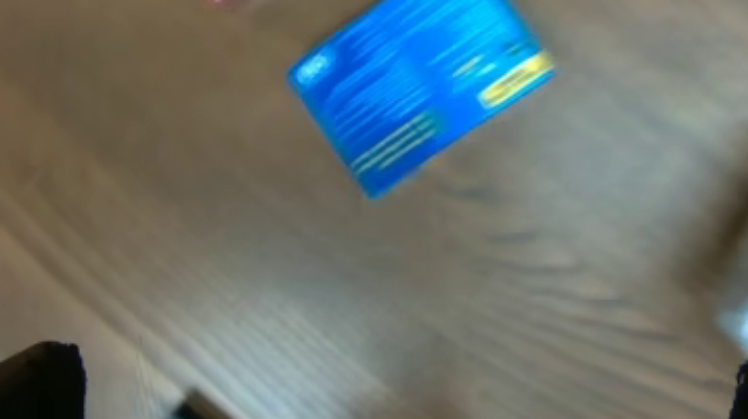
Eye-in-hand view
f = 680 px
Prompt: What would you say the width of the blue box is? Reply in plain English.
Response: The breadth of the blue box is about 8.0 centimetres.

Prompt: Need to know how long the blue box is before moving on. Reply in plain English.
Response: The maximum extent of the blue box is roughly 11.4 centimetres.

